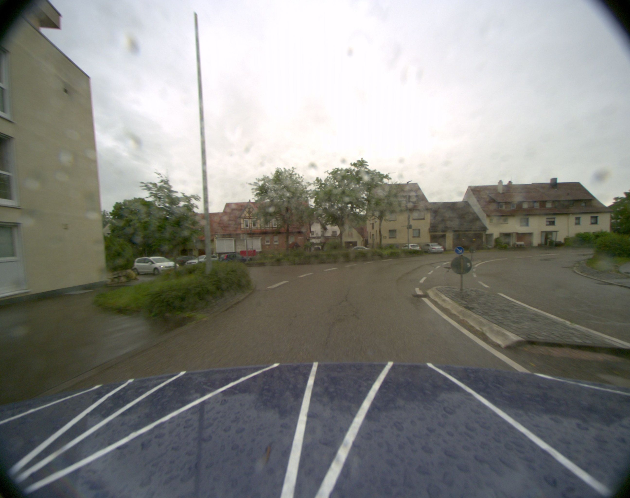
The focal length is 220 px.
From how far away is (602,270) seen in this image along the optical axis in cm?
1233

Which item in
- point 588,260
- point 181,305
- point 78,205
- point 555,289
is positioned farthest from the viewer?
point 588,260

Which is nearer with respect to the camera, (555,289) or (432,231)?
(555,289)

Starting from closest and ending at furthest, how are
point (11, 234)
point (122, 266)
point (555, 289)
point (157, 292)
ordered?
1. point (157, 292)
2. point (11, 234)
3. point (555, 289)
4. point (122, 266)

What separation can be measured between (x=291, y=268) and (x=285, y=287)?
8902 millimetres

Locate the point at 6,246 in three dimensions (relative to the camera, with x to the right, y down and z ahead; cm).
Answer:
(-984, -16, 704)

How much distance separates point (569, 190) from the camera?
37.2 metres

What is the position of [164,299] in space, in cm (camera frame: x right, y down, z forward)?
(-356, 112, 520)

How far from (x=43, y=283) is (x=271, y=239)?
29.5 metres

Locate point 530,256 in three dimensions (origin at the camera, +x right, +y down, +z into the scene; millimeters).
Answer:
(22242, 541, 22935)

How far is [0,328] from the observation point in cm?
668

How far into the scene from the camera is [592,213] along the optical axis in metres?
34.3

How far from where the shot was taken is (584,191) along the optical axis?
37.0m

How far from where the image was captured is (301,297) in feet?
24.4

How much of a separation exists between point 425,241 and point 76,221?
126 ft

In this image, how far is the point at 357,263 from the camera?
64.7 ft

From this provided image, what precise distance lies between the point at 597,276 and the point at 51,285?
81.0 feet

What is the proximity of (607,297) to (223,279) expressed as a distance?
12600 millimetres

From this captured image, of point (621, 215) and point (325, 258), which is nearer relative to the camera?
point (325, 258)

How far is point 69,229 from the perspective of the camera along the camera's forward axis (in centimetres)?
908

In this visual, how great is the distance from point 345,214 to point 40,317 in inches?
964

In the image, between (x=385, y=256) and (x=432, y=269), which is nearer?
(x=432, y=269)

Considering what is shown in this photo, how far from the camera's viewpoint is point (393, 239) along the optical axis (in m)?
36.0
